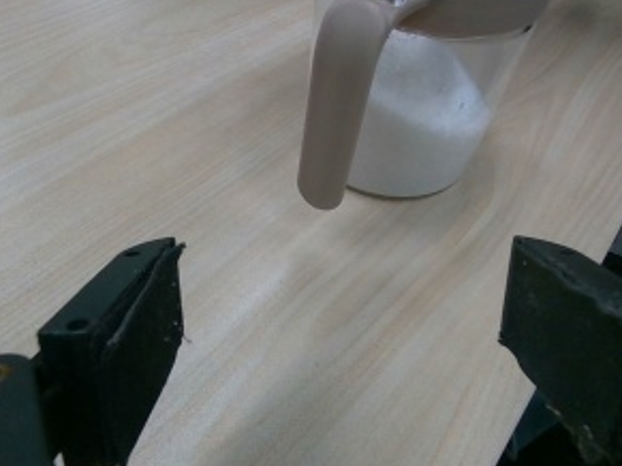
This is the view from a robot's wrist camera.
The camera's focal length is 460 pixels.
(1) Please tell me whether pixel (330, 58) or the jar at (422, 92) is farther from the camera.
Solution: jar at (422, 92)
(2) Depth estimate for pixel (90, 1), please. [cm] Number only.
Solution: 27.5
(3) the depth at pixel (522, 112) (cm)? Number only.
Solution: 24.5
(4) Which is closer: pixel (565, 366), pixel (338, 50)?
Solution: pixel (565, 366)
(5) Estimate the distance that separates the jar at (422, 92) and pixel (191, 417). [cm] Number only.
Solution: 12.8
